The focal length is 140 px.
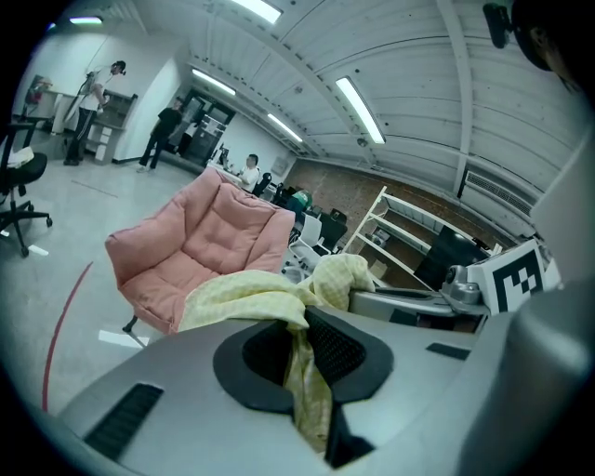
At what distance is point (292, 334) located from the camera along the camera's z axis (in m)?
0.094

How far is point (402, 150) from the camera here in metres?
2.078

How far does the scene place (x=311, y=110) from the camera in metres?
2.528

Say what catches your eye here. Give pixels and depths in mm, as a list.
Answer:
- cloth [278, 302]: 93 mm
- chair [201, 246]: 662 mm

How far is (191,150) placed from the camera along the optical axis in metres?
3.589

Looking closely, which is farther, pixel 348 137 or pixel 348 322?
pixel 348 137

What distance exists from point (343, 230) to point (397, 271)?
1.270 meters

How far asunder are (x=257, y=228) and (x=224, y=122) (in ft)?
17.394

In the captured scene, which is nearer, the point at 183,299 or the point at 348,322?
the point at 348,322

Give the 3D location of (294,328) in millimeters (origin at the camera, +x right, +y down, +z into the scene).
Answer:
(-3, 66, 91)

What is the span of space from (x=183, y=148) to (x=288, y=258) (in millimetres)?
5039

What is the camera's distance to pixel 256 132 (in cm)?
420.3

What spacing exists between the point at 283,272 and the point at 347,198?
8.547 feet

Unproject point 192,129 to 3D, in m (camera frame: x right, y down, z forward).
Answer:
(-3.450, -3.514, 3.248)

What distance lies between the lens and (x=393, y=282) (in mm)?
2154

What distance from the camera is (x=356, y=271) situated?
136 millimetres

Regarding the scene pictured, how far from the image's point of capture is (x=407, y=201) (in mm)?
2394
